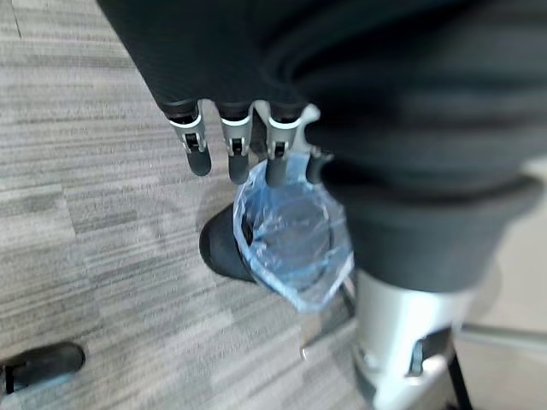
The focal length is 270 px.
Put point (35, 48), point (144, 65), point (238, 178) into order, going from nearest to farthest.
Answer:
point (144, 65) < point (238, 178) < point (35, 48)

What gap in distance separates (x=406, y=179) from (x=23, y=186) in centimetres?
64.0

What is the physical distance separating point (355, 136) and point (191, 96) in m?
0.066

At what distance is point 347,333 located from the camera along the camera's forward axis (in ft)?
2.720

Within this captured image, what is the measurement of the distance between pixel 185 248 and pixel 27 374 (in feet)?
1.065

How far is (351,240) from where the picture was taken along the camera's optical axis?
2.73 inches

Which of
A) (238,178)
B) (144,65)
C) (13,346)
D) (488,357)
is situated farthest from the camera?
(488,357)

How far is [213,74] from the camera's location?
0.079 m

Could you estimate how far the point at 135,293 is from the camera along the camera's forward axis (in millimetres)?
538

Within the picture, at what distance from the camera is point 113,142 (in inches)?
21.73

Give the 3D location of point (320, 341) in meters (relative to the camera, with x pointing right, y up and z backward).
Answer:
(0.117, -0.346, -0.768)

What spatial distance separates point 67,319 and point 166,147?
38.3 centimetres

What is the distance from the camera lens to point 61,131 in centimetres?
51.4

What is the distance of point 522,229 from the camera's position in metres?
0.796

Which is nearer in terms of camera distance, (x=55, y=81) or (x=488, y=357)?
(x=55, y=81)

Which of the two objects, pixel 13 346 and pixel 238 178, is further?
pixel 13 346

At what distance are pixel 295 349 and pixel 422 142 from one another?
765 millimetres

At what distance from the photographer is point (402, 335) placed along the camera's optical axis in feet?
0.216

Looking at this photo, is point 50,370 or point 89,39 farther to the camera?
point 89,39

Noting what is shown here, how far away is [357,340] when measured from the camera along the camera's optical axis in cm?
7.8

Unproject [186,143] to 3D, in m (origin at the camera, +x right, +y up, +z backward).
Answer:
(-0.054, 0.045, -0.157)

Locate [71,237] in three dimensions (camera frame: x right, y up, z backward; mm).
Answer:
(-385, -32, -498)
